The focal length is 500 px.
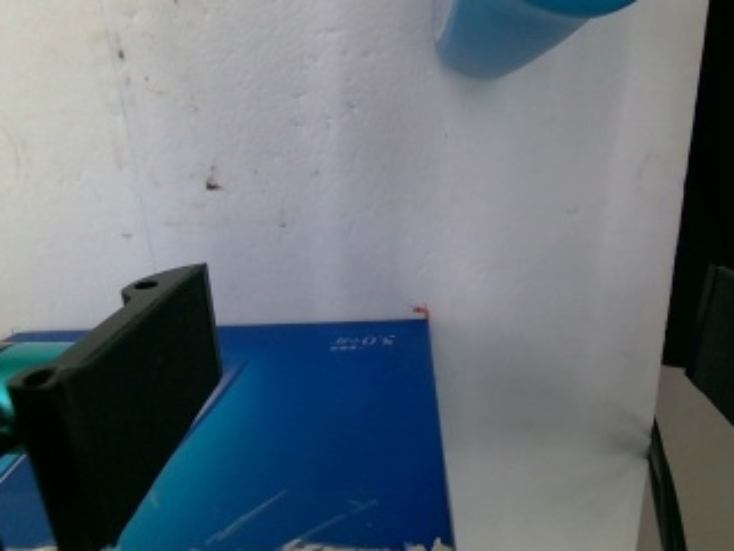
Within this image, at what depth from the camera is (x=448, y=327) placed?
287 millimetres

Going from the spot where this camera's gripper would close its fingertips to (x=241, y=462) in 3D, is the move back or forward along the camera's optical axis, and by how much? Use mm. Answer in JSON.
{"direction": "forward", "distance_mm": 64}

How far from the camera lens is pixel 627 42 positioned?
238 millimetres

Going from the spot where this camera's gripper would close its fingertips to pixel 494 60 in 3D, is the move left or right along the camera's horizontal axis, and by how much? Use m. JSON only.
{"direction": "right", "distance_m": 0.028}

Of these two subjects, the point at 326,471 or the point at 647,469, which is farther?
the point at 647,469

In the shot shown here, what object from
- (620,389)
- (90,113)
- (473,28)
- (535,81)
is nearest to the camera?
(473,28)

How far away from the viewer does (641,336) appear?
0.921 ft

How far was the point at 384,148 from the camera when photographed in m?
0.261

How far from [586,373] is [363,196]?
16.9 centimetres

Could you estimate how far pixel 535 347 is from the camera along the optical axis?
0.287 metres

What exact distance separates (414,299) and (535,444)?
124mm

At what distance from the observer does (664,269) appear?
269mm

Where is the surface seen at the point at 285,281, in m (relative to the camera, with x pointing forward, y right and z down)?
(0.286, -0.045, 0.003)

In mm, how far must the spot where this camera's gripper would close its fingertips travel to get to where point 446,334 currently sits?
181

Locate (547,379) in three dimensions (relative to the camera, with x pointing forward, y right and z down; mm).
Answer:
(292, 109, 63)

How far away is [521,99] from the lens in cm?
24.9

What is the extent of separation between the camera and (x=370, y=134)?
0.259 metres

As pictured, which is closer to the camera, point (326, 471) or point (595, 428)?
point (326, 471)

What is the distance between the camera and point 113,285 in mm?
294

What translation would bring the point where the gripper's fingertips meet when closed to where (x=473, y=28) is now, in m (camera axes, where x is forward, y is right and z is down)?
(0.041, 0.014, -0.084)

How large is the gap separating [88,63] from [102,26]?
0.064ft

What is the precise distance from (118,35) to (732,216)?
37.0 cm

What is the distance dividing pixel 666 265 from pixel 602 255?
3.8 cm

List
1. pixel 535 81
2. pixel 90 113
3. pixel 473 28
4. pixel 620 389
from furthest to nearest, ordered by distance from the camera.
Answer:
pixel 620 389 > pixel 90 113 > pixel 535 81 > pixel 473 28

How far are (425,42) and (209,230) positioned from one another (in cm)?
15.1

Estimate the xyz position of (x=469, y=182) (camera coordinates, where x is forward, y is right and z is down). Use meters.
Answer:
(0.263, 0.055, -0.050)
